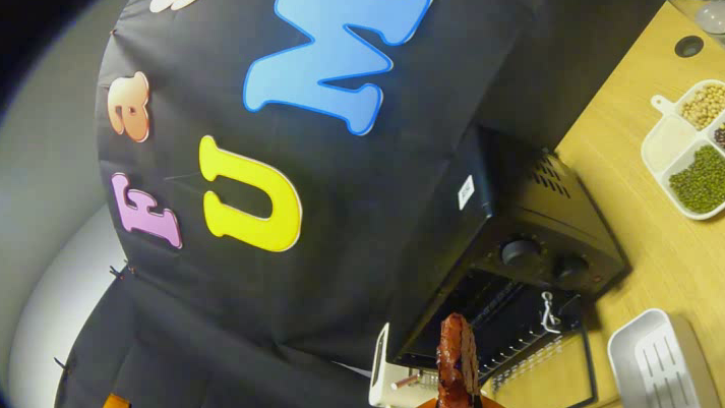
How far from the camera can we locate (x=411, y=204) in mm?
653

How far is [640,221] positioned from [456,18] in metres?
0.42

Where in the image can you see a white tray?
(666, 390)

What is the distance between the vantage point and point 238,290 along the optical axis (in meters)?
0.92

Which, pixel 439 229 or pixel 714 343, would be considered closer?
pixel 714 343

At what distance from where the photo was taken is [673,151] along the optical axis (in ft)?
0.70

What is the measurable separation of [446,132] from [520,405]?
20.46 inches

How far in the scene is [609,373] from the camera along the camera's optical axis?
0.689ft

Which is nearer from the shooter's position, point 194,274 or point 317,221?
point 317,221

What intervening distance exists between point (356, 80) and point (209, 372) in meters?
1.35

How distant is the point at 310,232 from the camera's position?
2.477 ft

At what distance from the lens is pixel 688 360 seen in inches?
4.42

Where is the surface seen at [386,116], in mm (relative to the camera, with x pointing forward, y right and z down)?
(564, 35, -178)

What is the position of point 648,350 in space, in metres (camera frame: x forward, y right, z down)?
(0.168, 0.240, 0.135)

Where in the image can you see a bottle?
(720, 19)

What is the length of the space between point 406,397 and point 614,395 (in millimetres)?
491

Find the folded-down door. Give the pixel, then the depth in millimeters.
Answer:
(557, 380), 287 millimeters

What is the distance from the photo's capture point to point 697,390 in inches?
3.56

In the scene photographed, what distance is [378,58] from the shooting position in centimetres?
50.4

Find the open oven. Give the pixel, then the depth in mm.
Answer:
(511,247), 255 mm

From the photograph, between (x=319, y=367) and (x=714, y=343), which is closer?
(x=714, y=343)
